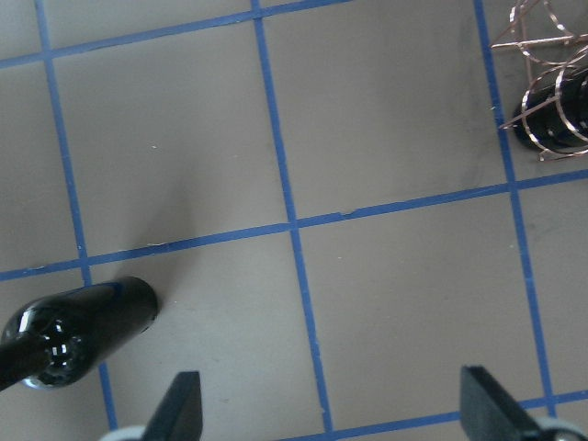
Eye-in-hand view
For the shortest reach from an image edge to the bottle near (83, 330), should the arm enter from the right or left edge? left
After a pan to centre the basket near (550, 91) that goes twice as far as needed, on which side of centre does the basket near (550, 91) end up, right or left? left
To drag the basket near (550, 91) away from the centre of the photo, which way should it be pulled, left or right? right
